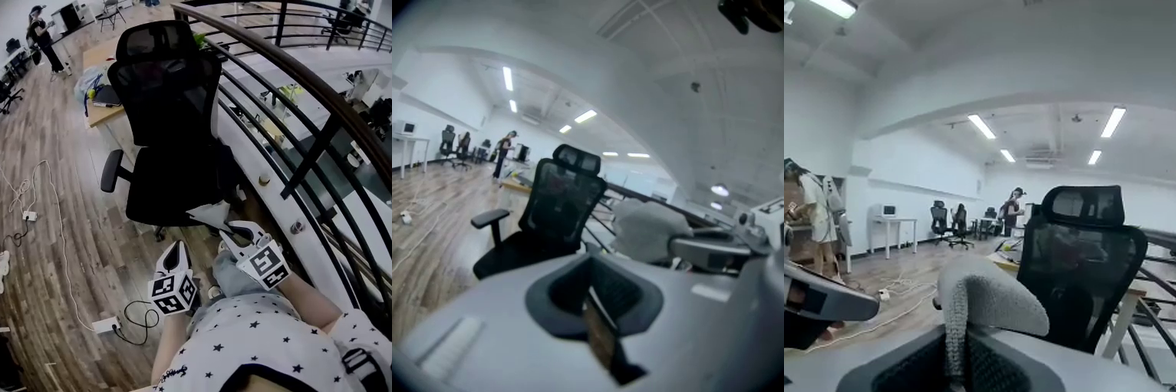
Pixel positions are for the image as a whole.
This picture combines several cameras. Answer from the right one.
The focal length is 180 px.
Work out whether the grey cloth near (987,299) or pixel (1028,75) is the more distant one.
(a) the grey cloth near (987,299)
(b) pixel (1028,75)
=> (b) pixel (1028,75)
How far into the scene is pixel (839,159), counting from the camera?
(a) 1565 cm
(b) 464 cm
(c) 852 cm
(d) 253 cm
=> (d) 253 cm
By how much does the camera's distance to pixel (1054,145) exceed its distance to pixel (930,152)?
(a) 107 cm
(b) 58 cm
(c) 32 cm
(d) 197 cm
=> (a) 107 cm
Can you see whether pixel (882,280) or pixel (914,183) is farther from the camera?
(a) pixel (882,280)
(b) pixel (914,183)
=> (b) pixel (914,183)
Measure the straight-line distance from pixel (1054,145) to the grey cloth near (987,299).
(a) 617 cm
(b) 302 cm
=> (a) 617 cm
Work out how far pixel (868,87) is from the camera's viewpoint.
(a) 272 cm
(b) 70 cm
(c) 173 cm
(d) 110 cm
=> (a) 272 cm
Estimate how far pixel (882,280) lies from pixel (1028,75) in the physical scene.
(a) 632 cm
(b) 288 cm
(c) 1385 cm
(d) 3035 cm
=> (b) 288 cm
